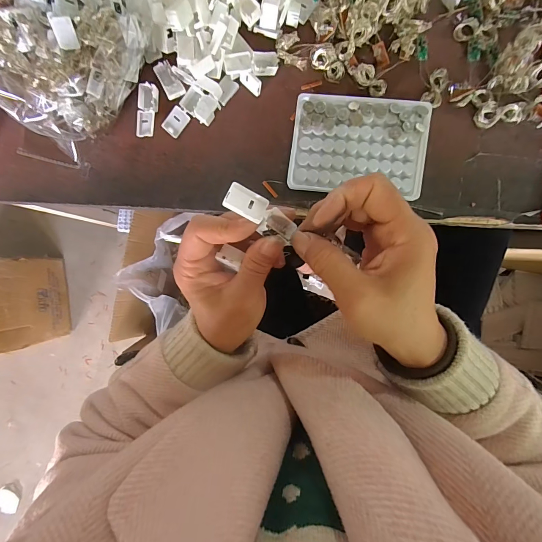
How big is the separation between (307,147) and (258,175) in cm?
5.9

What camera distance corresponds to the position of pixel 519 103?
12.48 inches

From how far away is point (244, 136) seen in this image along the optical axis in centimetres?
35.1

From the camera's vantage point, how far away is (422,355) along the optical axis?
21.2 cm

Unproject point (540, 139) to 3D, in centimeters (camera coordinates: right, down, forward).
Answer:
(26.6, -13.1, 32.3)

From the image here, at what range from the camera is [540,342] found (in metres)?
0.898

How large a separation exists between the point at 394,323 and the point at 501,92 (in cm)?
28.4

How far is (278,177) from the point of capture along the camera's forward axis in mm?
349

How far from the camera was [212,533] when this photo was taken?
16.7 centimetres

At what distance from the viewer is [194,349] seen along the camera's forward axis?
0.266 meters

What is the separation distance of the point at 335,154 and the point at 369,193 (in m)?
0.155

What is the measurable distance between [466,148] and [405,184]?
75mm

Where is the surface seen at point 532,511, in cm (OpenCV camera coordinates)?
(13.1, 12.1, 16.4)

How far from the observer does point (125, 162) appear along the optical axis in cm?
35.9

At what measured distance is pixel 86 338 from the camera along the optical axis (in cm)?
112.8

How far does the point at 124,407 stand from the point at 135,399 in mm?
14

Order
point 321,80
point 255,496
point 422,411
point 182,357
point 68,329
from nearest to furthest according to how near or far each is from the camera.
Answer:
point 255,496 → point 422,411 → point 182,357 → point 321,80 → point 68,329

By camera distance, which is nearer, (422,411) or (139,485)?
(139,485)

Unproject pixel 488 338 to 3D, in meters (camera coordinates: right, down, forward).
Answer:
(0.625, 0.193, 0.936)

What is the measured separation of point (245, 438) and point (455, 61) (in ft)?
1.301

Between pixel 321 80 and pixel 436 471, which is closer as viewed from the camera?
pixel 436 471

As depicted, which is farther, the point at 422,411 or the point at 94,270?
the point at 94,270

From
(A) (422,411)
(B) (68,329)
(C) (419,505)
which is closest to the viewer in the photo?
(C) (419,505)
